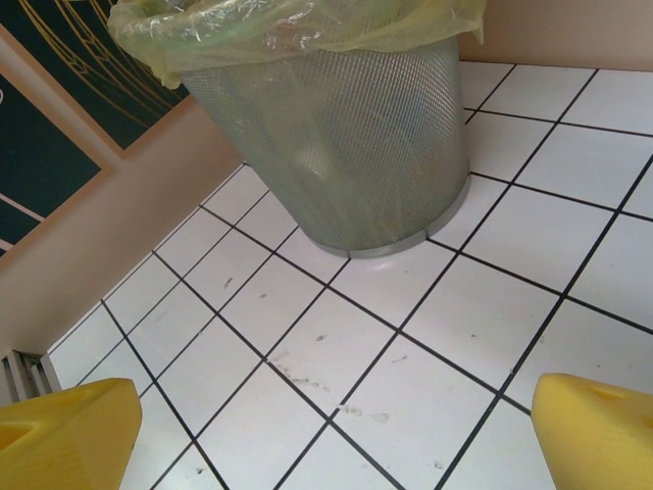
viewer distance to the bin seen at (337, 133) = 12 inches
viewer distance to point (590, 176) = 15 inches
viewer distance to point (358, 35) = 10 inches
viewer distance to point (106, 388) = 3 inches
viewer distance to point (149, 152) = 25 inches
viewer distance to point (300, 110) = 11 inches
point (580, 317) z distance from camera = 12 inches
